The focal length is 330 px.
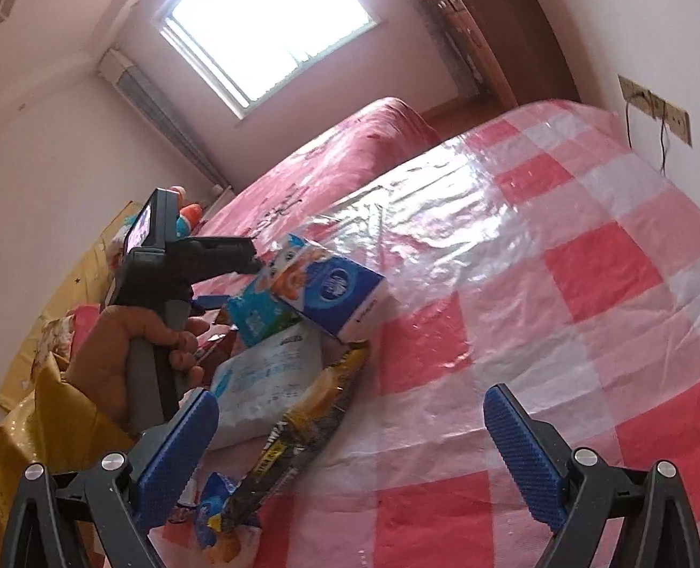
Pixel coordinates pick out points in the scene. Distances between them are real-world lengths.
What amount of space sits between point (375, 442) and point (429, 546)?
6.7 cm

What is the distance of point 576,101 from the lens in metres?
1.049

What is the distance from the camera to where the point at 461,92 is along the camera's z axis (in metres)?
2.031

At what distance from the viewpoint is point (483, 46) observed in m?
1.117

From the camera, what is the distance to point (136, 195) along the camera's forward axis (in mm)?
2359

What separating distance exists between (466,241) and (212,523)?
25.4 centimetres

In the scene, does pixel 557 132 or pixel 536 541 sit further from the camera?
pixel 557 132

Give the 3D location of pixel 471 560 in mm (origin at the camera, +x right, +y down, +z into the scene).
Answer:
(48, 109, 90)

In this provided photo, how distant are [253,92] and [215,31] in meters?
0.708

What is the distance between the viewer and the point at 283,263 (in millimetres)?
258

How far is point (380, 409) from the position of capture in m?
0.175

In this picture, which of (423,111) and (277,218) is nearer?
(277,218)

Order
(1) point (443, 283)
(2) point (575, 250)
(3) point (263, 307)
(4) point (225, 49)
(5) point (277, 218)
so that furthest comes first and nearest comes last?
(4) point (225, 49) > (5) point (277, 218) > (3) point (263, 307) > (1) point (443, 283) > (2) point (575, 250)

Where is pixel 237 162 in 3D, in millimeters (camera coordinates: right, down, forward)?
(-1043, -1139, 2820)

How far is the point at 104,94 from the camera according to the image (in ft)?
7.074

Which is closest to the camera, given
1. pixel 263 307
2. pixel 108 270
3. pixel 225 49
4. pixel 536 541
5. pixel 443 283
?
pixel 536 541

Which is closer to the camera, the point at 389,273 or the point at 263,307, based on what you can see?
the point at 389,273

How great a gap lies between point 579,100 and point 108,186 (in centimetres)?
322.9

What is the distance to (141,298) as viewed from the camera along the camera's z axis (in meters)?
0.224

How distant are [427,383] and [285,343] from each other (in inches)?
4.69

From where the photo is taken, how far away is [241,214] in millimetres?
1432

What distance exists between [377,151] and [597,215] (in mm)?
871

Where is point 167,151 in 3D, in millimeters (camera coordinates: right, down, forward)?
(-1787, -1310, 2698)
